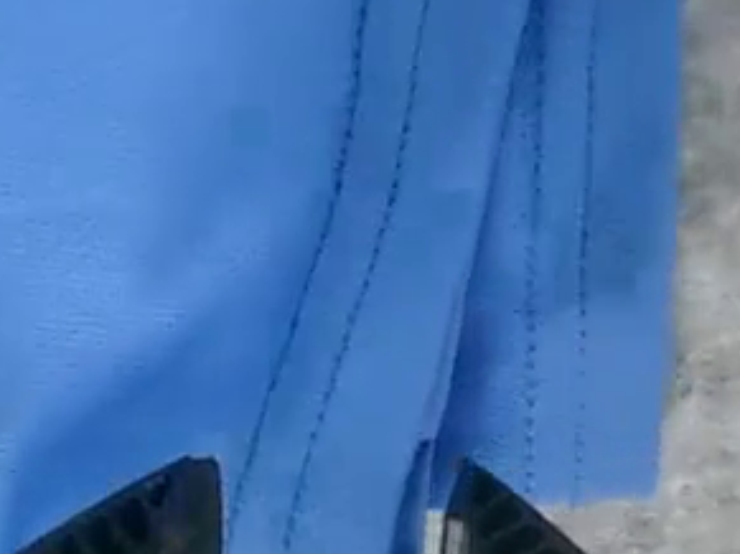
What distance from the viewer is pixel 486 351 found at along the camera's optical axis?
0.15 meters

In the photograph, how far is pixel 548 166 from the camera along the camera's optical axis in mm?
144

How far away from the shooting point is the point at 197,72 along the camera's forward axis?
139 millimetres

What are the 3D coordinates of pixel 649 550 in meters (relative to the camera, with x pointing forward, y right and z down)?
(0.175, 0.042, 0.041)

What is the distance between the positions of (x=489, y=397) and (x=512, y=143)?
3.3 centimetres

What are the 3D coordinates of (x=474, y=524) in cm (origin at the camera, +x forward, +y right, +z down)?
(12.2, 1.1, 2.6)

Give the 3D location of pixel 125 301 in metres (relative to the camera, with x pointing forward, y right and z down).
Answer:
(0.144, -0.031, 0.003)

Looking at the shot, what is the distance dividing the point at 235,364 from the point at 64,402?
2.4 cm

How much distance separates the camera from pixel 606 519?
17.3 cm

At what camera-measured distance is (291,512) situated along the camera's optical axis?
5.57 inches

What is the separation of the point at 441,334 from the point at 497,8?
0.04 metres

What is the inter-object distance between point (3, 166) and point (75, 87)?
14 mm

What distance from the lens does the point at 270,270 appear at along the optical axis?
14.4 centimetres

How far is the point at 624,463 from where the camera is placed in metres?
0.15

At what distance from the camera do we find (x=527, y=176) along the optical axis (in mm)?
144

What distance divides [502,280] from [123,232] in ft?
0.16

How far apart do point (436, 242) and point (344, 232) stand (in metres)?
0.01

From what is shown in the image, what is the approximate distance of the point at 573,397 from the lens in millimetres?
151
